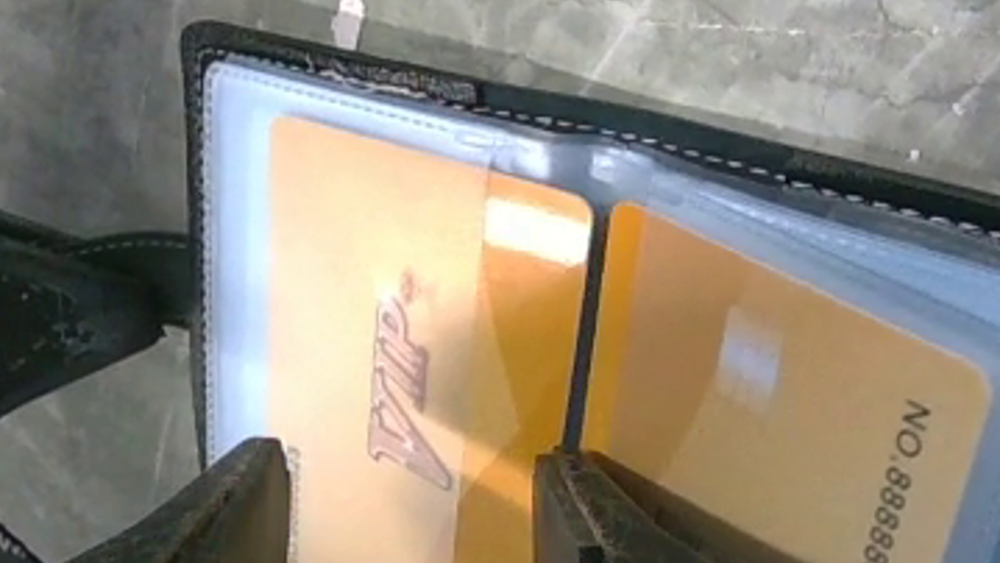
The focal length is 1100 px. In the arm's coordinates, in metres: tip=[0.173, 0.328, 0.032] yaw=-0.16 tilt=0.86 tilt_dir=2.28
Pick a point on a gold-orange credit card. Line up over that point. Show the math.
Gold-orange credit card: at (427, 271)
Where the gripper would land: (482, 429)
Error right in the image: about -0.011 m
Error up in the image: about 0.022 m
Image right, in the arm's axes = (cos(yaw), sin(yaw)) = (cos(-0.16), sin(-0.16)) = (0.987, -0.159)
Image up, in the arm's axes = (-sin(yaw), cos(yaw)) = (0.159, 0.987)
Move = error right * image right + error up * image up = -0.011 * (0.987, -0.159) + 0.022 * (0.159, 0.987) = (-0.007, 0.023) m
Target = tip + move = (0.173, 0.328) + (-0.007, 0.023) = (0.166, 0.351) m
Length of the move = sqrt((-0.007)^2 + 0.023^2) = 0.024 m
Already lined up (within 0.02 m)? 0.024 >= 0.02, so no
